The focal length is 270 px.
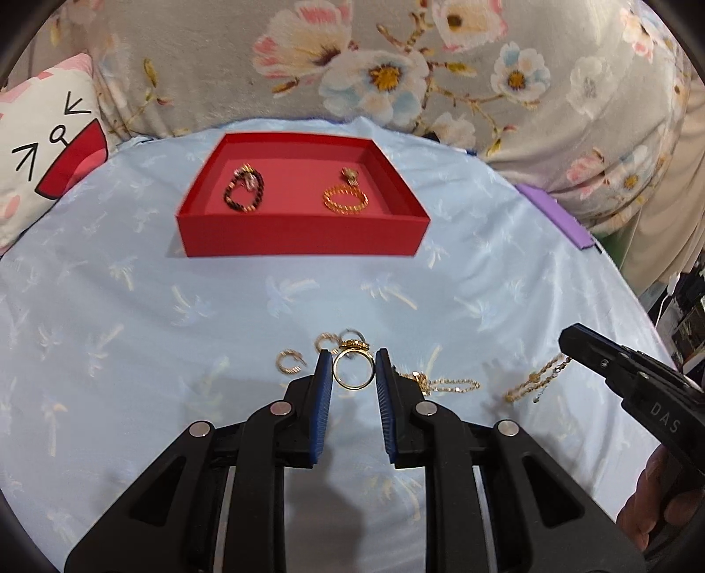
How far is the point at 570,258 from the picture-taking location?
0.405m

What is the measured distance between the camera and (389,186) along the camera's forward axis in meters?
0.343

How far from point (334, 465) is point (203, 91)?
61.2cm

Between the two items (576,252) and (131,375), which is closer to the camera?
(131,375)

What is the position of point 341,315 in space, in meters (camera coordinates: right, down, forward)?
(-0.009, 0.023, 0.217)

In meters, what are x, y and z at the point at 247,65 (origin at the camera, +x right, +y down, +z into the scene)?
(-0.197, -0.412, 0.352)

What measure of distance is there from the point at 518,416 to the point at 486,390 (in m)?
0.040

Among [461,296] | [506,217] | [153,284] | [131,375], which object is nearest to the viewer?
[131,375]

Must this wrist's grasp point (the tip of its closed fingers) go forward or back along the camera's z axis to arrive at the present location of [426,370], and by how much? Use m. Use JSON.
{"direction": "forward", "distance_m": 0.065}

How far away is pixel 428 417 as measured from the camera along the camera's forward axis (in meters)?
0.070

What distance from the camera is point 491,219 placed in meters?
0.398

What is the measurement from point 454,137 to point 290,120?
383 millimetres

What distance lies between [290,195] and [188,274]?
0.559 ft

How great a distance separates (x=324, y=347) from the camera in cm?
19.3

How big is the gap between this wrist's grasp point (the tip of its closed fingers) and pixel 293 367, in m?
0.066

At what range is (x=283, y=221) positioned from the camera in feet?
0.725

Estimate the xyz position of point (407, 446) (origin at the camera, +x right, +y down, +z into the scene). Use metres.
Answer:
(0.015, 0.043, 0.063)

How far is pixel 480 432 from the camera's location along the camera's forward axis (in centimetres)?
6.5

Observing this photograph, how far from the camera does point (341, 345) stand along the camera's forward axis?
0.195 meters

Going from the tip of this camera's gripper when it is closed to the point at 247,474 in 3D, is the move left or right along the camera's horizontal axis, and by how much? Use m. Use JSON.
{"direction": "left", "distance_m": 0.023}

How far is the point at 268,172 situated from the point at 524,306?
38.7cm

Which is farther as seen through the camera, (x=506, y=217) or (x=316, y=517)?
(x=506, y=217)

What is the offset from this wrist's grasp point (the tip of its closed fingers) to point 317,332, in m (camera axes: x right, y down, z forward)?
(-0.026, 0.000, 0.071)

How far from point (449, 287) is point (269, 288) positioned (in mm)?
176

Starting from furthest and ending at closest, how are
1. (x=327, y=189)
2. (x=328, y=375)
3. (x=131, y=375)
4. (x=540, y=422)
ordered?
(x=327, y=189) → (x=540, y=422) → (x=131, y=375) → (x=328, y=375)

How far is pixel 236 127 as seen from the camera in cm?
44.5

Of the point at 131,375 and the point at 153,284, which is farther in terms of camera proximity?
the point at 153,284
